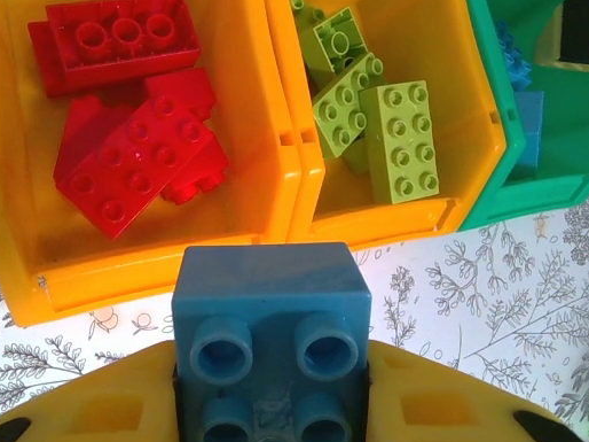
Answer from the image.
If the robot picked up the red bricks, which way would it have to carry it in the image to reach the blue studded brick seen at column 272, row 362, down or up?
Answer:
Down.
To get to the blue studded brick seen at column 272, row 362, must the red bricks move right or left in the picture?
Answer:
Right.
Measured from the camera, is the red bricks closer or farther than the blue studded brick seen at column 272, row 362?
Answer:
Farther.
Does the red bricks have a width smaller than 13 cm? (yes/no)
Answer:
Yes.
